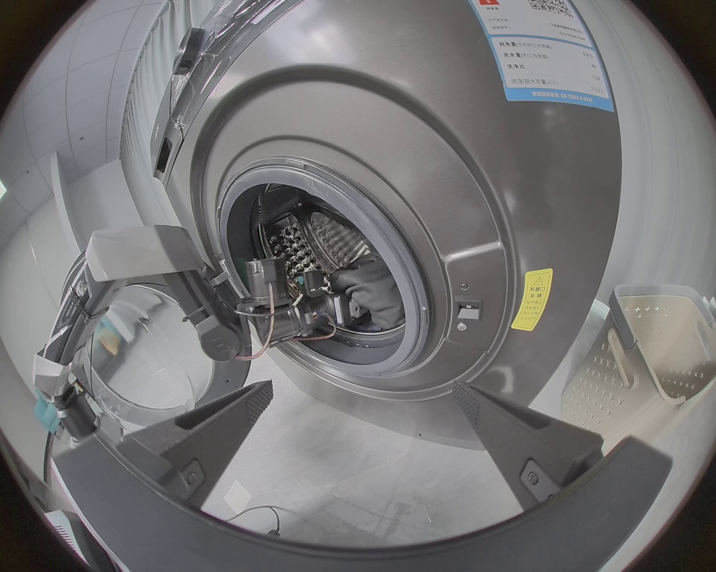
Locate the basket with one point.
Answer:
(657, 351)

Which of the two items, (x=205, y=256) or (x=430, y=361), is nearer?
(x=430, y=361)

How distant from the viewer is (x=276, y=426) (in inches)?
21.49

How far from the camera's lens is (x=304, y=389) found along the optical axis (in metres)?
0.596

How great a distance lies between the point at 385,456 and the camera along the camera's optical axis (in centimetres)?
40.1

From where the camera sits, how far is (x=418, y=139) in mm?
91

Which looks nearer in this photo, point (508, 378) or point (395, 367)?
point (508, 378)

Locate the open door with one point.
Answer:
[134,358]

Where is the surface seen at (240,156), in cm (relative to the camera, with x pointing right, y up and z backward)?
(-12.0, 13.3, -15.6)

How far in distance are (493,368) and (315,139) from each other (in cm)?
25.8

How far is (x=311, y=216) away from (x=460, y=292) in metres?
0.505

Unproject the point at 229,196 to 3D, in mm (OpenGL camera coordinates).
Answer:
(-152, 107, -190)

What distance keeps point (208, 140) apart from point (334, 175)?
0.176 meters

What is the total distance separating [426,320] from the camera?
0.548ft

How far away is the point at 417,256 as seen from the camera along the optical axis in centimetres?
14.1

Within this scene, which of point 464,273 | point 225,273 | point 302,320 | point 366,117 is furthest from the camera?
point 225,273

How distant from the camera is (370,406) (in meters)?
0.388

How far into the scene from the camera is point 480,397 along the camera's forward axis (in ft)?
0.224

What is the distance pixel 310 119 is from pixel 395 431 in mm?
629
